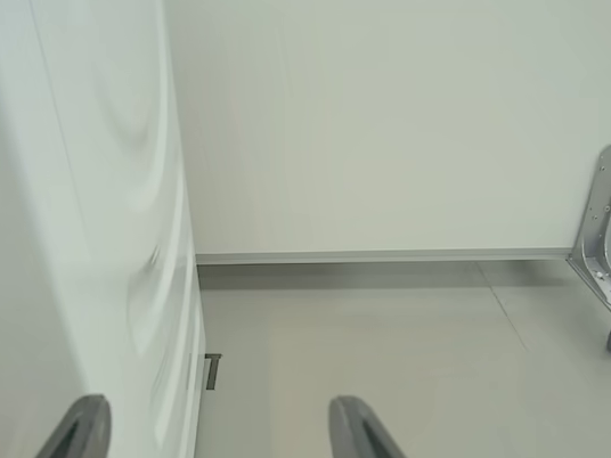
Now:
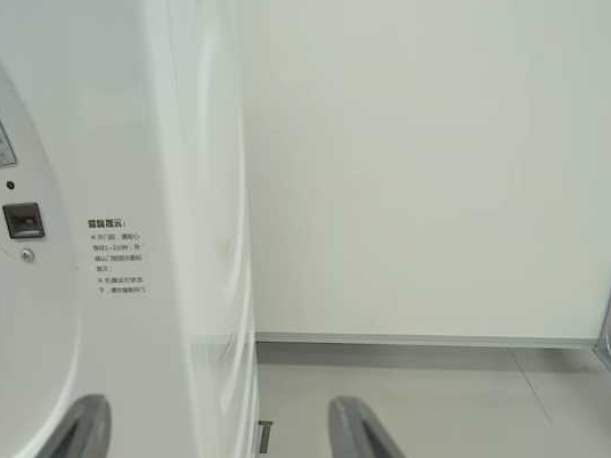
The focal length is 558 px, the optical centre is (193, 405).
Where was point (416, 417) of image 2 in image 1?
[376, 342]
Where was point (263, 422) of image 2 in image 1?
[210, 355]
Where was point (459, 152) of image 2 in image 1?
[422, 26]
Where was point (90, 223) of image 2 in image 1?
out of view
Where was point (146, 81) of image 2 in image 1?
out of view
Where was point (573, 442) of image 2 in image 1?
[545, 363]
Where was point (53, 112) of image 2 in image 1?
out of view
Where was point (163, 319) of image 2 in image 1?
[8, 223]
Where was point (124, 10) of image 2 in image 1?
out of view
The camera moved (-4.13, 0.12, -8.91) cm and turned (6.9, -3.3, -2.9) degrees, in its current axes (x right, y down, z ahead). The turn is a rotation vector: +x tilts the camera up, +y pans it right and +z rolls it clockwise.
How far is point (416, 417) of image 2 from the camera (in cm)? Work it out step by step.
Match in image 1: (376, 342)
Lens distortion: small
Corrected for the turn = (376, 342) rotated by (-6.9, 3.3, 2.9) degrees = (413, 419)
Disparity in x = 413 - 416 = -3 px, too small to triangulate
Depth ≈ 85.2 cm
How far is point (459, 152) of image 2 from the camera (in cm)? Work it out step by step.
Match in image 1: (422, 26)
Lens distortion: too large to triangulate
Depth ≈ 74.7 cm
